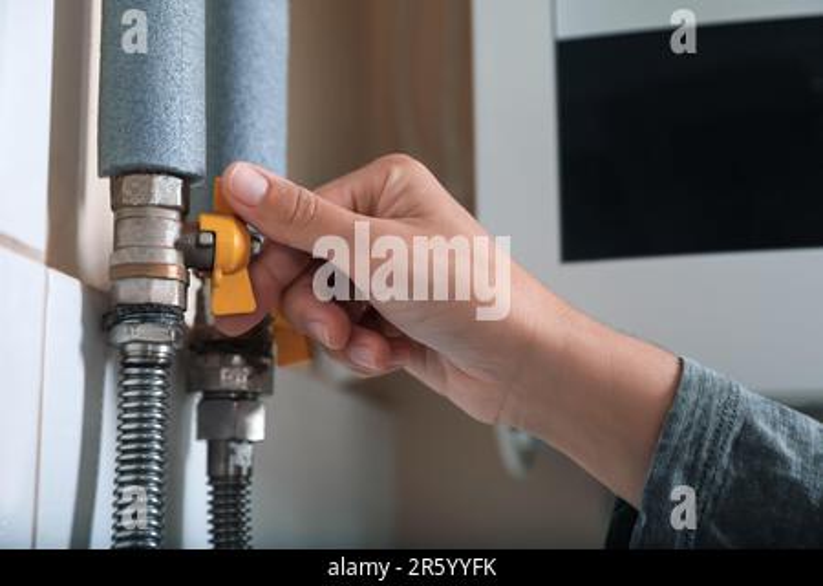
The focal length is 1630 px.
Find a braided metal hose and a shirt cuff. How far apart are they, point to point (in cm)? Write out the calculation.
Braided metal hose: at (141, 445), depth ≈ 60.4 cm
Shirt cuff: at (688, 460), depth ≈ 63.2 cm
Difference in the image plane ≈ 20.8 cm
Depth difference = 63.2 − 60.4 = 2.8 cm
Straight-line distance = √(difference in the image plane² + depth difference²) = √(20.8² + 2.8²) = 21.0 cm
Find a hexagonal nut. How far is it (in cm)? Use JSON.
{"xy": [229, 376], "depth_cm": 68.3}
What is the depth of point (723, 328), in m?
0.85
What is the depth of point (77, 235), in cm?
64.0
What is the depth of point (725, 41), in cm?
87.4
